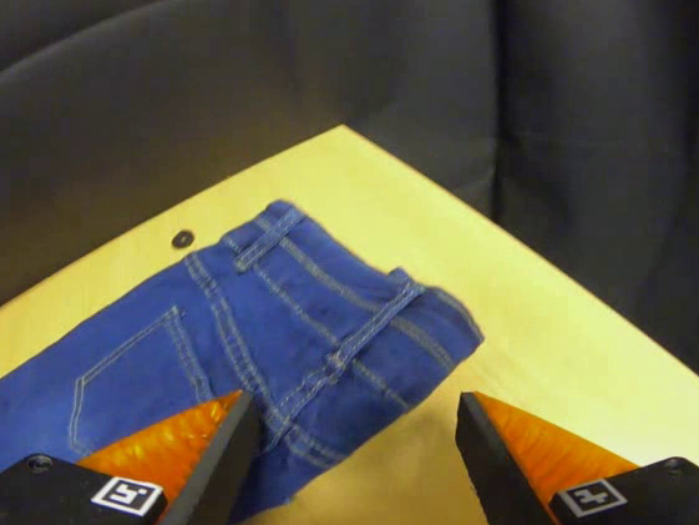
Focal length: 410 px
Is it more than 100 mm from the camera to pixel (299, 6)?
yes

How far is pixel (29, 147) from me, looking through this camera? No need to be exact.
222 mm

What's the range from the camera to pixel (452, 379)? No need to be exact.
187 mm

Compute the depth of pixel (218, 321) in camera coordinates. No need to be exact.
236 mm

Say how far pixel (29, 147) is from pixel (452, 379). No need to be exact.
343 mm

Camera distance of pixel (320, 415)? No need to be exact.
178 mm

